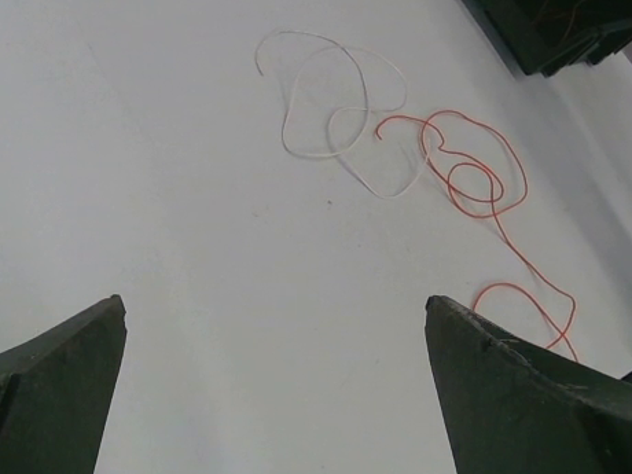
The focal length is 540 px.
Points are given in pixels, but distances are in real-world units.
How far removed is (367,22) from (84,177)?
1.161 ft

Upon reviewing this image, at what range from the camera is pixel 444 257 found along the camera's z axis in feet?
1.620

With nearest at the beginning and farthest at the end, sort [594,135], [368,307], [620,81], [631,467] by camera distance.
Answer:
1. [631,467]
2. [368,307]
3. [594,135]
4. [620,81]

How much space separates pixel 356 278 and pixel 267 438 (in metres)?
0.150

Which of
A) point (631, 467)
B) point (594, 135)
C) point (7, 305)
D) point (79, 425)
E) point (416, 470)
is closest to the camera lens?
point (631, 467)

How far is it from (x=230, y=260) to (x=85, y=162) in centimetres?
13.6

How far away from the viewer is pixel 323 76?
533mm

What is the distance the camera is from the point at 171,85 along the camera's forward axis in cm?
46.5

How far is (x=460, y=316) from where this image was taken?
0.126 meters

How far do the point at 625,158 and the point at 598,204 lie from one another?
0.096m

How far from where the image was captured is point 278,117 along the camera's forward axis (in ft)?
1.614

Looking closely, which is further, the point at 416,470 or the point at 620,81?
the point at 620,81

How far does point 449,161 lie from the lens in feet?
1.791

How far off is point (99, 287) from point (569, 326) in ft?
1.367

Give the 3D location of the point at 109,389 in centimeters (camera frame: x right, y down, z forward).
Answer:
(-5.3, 3.9, 13.4)

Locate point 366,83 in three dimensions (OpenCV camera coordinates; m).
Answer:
(0.050, -0.156, 0.551)

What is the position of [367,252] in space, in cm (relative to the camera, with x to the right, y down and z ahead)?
(4.4, 1.3, 46.6)

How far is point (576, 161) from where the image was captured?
2.021 ft

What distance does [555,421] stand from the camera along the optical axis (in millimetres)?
82

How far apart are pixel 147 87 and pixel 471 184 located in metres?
0.321

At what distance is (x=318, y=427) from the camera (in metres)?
0.388

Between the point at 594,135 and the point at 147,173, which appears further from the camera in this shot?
the point at 594,135

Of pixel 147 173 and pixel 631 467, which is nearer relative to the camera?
pixel 631 467
